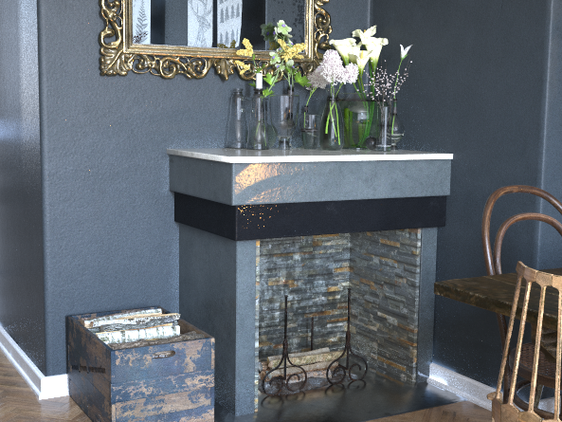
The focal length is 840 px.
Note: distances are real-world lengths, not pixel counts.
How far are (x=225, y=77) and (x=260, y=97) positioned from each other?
0.61ft

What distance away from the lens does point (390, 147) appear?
3495 millimetres

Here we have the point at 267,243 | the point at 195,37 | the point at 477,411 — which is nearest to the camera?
the point at 477,411

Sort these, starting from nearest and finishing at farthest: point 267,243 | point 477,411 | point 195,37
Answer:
point 477,411 → point 195,37 → point 267,243

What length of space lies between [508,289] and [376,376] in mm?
1728

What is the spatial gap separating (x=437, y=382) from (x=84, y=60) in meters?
1.93

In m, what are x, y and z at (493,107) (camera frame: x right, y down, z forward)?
(0.81, -0.39, 3.19)

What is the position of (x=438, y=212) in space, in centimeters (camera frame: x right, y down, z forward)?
(65, 1, 344)

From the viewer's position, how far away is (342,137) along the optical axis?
3486 mm

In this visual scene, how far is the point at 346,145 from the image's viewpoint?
362cm

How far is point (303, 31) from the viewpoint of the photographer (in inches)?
145

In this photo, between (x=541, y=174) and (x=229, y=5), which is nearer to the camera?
(x=541, y=174)

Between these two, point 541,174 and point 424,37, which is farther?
point 424,37

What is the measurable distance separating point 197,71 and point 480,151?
120cm

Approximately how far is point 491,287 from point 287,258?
1817 millimetres

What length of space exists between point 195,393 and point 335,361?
2.69ft

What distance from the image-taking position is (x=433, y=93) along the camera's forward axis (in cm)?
350

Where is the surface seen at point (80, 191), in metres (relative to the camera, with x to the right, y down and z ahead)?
(-0.79, -0.08, 3.30)

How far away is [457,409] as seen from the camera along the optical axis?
3.23 metres

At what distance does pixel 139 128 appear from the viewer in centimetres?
339

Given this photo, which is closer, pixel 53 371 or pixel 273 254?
pixel 53 371

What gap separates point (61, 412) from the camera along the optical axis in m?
3.16

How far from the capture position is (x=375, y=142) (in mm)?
3538
